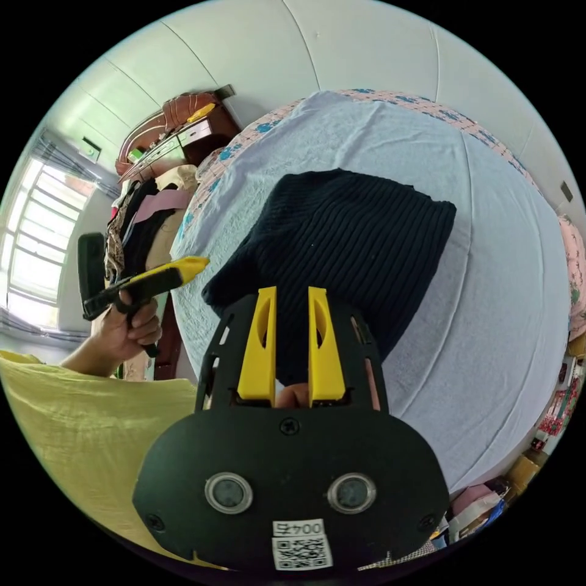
How far does point (x=165, y=320) lie from the point of view of this shot? A rough figure will do. Tell me briefly. Maybe 132 centimeters.
Is point (x=249, y=432) or is point (x=224, y=159) the farther one from the camera? Tell me briefly. Point (x=224, y=159), I'd say.
Checking: how far is point (x=248, y=168) from my camera right now? A rough figure will do. Tell me briefly. It's about 38 centimeters away.
I'd like to know which is nearer the camera: point (x=201, y=245) or point (x=353, y=365). Tell me briefly. Point (x=353, y=365) is the nearer one.
